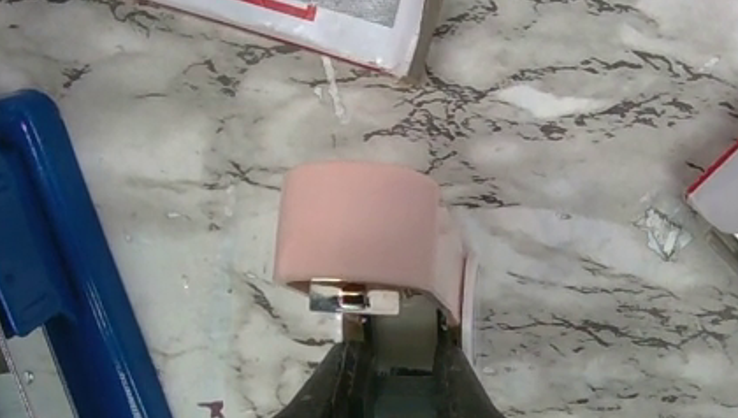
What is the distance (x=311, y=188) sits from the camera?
98 millimetres

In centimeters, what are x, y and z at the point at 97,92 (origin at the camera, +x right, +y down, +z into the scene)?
(-5.9, -2.5, 17.3)

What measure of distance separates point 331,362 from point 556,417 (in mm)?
69

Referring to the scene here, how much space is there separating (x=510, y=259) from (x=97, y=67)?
0.10 m

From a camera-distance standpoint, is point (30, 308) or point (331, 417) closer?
point (331, 417)

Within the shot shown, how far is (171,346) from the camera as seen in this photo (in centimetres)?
18.8

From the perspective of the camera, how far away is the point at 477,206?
162mm

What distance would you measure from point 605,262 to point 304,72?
0.246 feet

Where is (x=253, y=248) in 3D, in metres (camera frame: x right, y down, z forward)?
(-0.026, 0.009, 0.176)

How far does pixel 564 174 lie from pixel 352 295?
71 millimetres

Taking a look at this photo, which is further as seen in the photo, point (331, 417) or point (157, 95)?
point (157, 95)

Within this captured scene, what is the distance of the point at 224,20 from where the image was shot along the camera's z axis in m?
0.15

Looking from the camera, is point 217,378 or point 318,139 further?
point 217,378

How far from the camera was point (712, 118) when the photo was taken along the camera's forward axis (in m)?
0.15

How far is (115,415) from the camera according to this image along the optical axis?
0.18 meters

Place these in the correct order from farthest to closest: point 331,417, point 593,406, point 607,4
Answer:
1. point 593,406
2. point 607,4
3. point 331,417

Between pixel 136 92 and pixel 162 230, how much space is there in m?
0.03

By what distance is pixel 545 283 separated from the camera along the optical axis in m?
0.16

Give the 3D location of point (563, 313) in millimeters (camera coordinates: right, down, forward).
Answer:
(43, 23, 165)

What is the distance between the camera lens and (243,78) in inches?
6.53

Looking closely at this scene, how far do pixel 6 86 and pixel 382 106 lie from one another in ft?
0.28

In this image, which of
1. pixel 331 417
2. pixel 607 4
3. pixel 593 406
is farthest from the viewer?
pixel 593 406

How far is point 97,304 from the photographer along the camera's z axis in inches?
7.04
